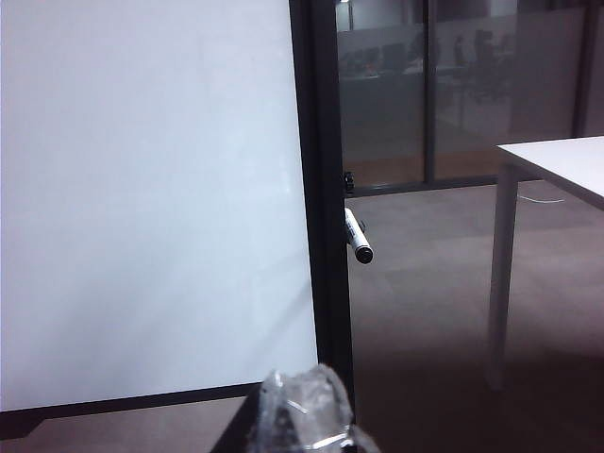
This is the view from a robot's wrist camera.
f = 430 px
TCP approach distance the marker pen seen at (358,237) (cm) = 28.7
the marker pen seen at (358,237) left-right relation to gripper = right
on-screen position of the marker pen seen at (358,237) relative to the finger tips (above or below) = above
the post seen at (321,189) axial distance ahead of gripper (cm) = 30.6
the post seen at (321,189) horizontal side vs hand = right
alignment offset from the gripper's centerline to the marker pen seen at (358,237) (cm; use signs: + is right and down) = [5.2, 14.6]
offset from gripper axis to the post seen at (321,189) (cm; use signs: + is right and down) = [1.6, 10.3]
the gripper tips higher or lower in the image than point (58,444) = higher
